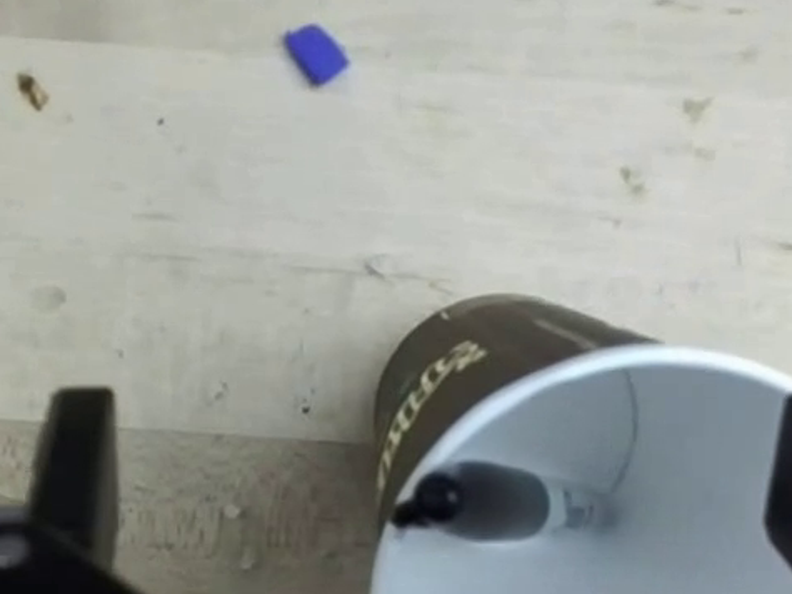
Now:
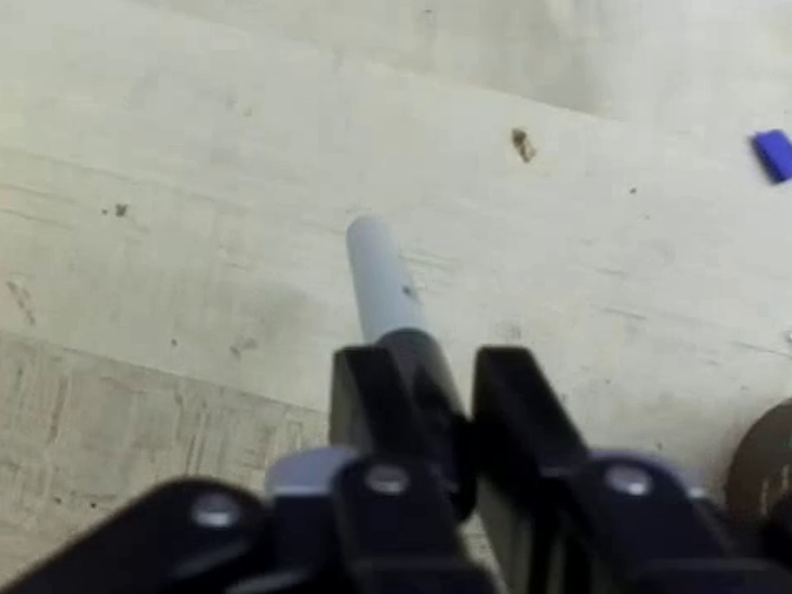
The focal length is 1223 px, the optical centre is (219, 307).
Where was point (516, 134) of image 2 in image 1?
[22, 79]
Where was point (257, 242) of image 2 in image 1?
out of view
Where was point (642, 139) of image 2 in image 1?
[163, 60]
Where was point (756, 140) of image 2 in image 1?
[289, 40]
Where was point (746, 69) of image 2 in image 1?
out of view
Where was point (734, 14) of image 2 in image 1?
out of view
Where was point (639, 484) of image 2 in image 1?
on the gripper
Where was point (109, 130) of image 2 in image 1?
out of view
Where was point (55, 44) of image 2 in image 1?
out of view
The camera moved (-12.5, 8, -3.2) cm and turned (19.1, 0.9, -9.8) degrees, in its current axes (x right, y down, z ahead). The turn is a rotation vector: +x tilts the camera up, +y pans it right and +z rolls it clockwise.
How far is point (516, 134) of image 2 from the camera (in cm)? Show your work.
Same point in image 1: (22, 79)
Lens distortion: small
With the camera's turn undone = (22, 79) rotated by (-19.1, -0.9, 9.8) degrees = (11, 457)
Parallax in x = 11 − 516 = -505 px
Pixels from centre = 11 − 219 = -208 px
Depth = (focal length × move right − pixels from centre × move ahead) / parallax = (1223 × (-12.5) − (-208) × (-3.2)) / (-505) = (-15287.5 − 665.6) / (-505) = -15953.1 / (-505) = 31.6 cm
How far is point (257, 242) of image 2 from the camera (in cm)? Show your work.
Same point in image 1: out of view, so can't triangulate
Depth ≈ 31.2 cm
